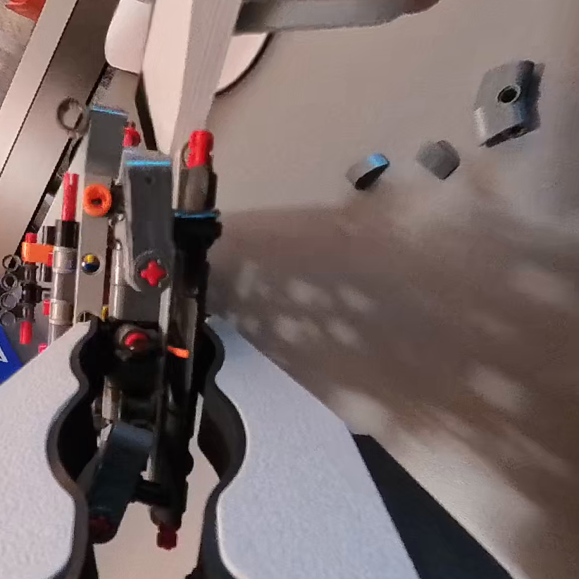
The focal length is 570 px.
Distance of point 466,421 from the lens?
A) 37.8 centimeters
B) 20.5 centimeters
B)
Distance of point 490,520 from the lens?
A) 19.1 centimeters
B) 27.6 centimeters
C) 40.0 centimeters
A)
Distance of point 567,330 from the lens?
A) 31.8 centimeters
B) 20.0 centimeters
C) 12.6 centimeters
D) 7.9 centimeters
B)
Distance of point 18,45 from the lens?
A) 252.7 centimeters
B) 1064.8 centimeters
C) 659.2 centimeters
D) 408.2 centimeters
A)
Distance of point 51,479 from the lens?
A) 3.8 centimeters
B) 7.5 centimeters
B)
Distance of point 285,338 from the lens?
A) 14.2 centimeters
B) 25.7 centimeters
B)
